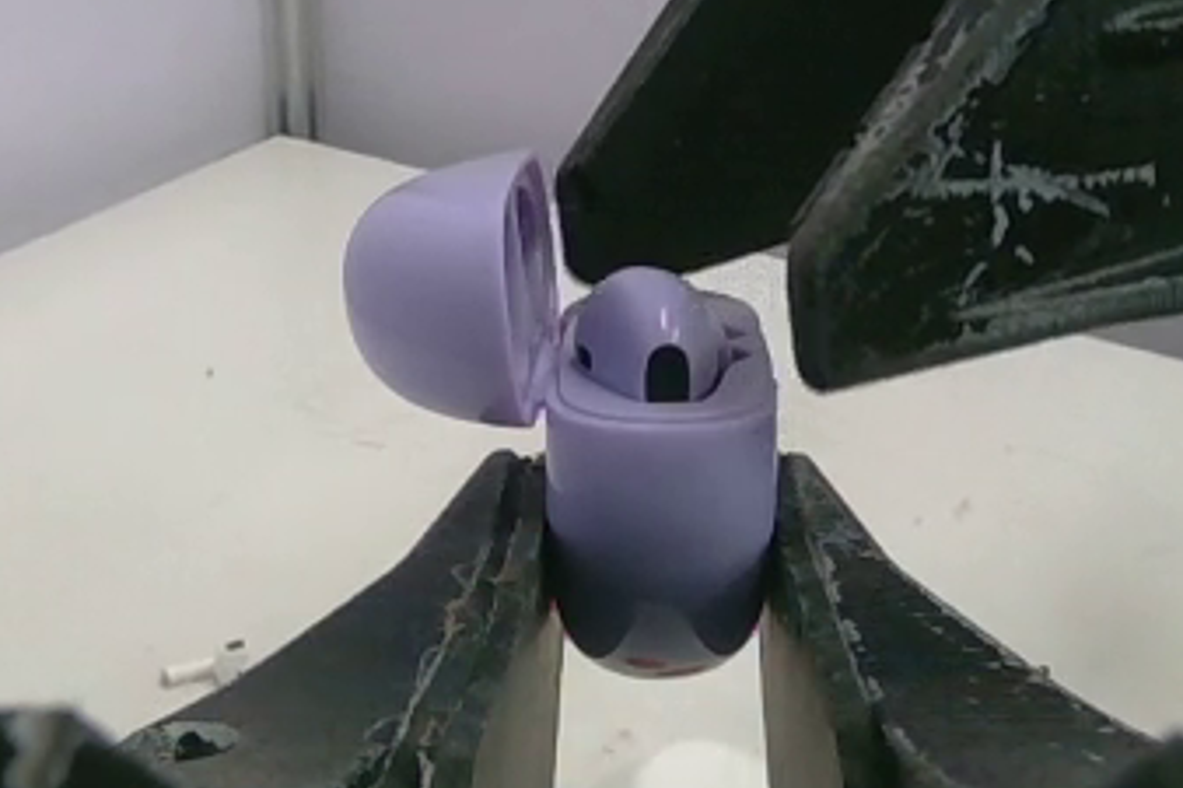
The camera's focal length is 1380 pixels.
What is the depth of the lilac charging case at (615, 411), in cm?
12.1
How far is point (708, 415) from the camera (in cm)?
11.3
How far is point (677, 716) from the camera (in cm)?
47.4
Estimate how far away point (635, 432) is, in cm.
11.1
